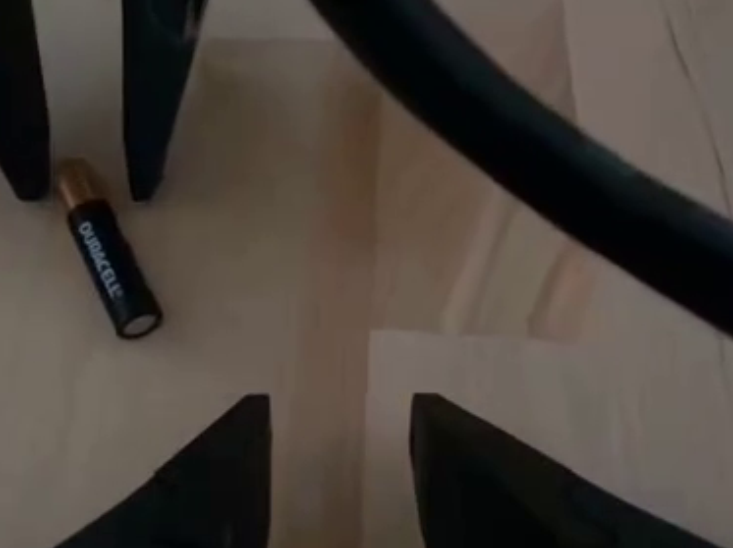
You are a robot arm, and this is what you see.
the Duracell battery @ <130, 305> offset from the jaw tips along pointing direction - 24 millimeters
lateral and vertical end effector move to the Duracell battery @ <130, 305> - Left 40 millimeters, up 13 millimeters
